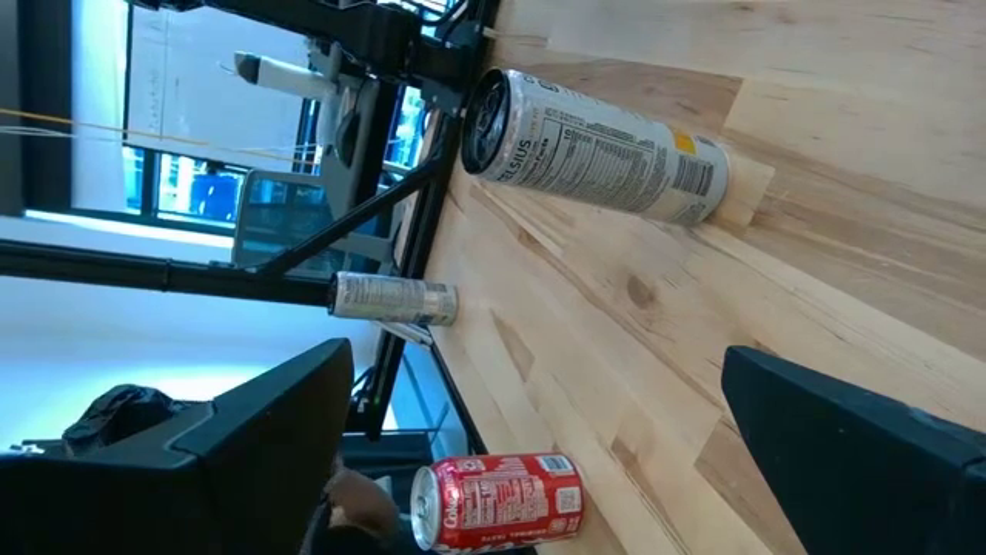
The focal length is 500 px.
Okay so which is closer to the fingers, the red can located at (495,501) or the grey can located at (556,144)?
=> grey can
